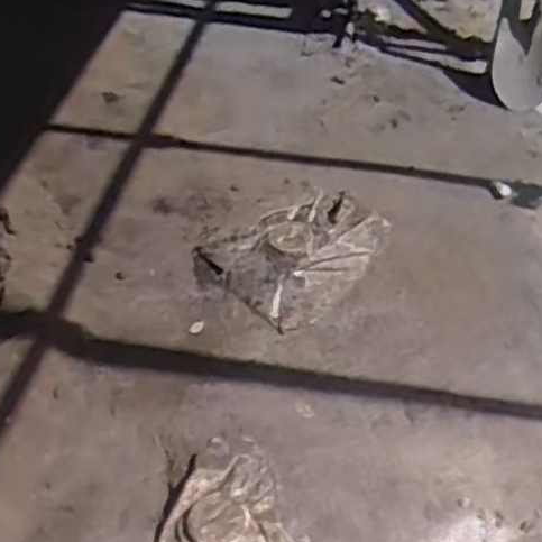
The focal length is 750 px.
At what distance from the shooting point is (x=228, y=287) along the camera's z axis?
1.863 m

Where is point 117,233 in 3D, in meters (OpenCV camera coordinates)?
(-0.405, -0.094, 2.036)

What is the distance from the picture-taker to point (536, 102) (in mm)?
2295

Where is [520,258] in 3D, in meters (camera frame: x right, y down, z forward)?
(0.625, -0.030, 1.863)

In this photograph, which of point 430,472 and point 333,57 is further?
point 333,57

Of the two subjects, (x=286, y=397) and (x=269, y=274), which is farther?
(x=269, y=274)

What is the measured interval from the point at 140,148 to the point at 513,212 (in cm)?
110.3

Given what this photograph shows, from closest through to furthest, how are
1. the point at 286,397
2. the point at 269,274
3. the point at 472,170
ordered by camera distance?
1. the point at 286,397
2. the point at 269,274
3. the point at 472,170

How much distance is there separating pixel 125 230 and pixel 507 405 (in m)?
1.071

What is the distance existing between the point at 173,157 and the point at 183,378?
80.2 cm

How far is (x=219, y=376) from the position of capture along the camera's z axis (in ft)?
5.457

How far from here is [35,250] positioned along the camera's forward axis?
1.989 m

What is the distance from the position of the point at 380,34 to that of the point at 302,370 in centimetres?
142.2

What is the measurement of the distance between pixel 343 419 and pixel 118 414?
0.479 meters

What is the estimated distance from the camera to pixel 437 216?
6.506 feet

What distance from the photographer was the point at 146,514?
4.737 feet

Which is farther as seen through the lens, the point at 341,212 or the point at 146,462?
the point at 341,212

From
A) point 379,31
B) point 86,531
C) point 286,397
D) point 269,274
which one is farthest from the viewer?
point 379,31

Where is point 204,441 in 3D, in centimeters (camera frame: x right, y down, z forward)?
(-13.6, 35.3, 153.5)

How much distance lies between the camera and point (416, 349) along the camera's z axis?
1.708 meters

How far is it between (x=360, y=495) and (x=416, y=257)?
0.684 meters

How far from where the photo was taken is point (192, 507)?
1.392 m

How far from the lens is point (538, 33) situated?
2291 millimetres
